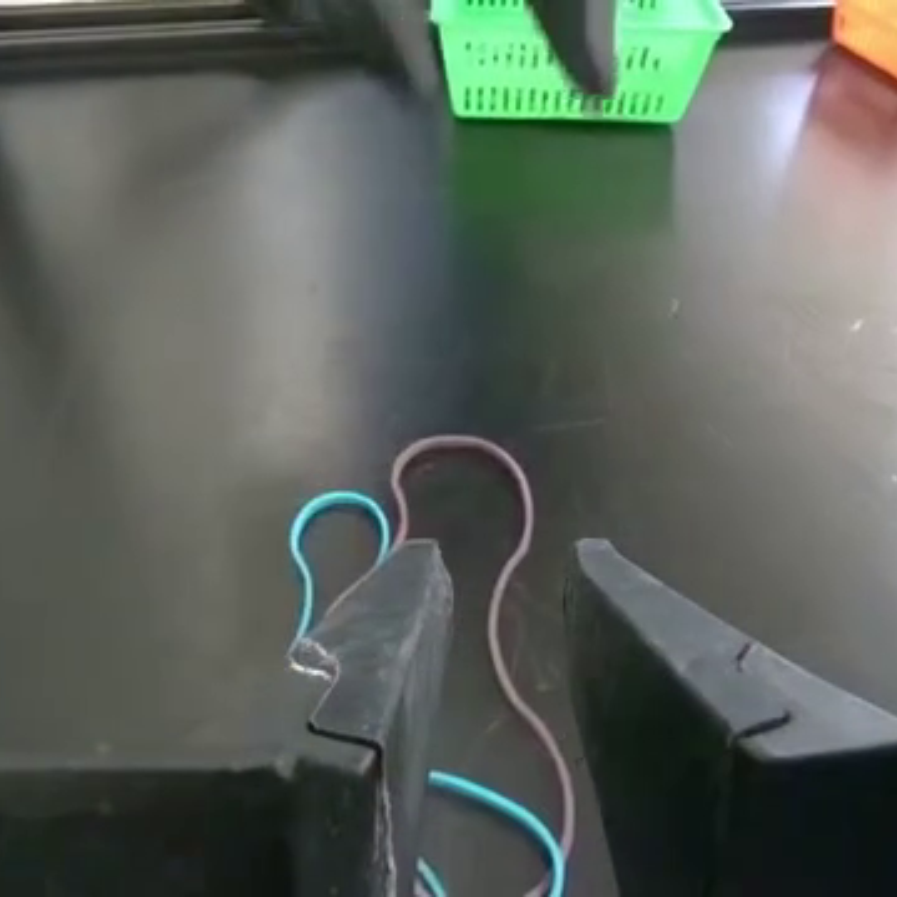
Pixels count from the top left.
Distance from the claw tips to the green basket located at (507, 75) is estimated at 38.4 cm.
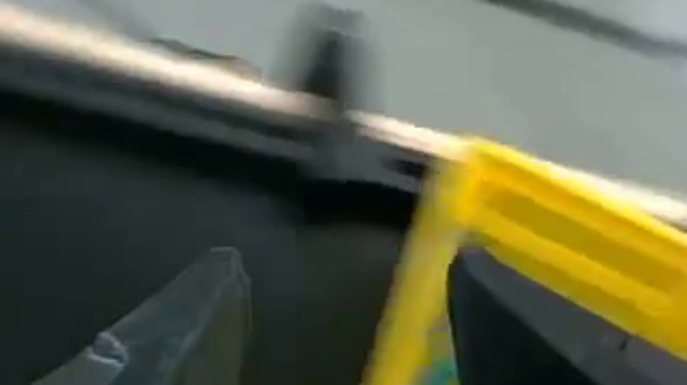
Distance from the claw tips to the yellow basket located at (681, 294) is estimated at 17.0 cm.
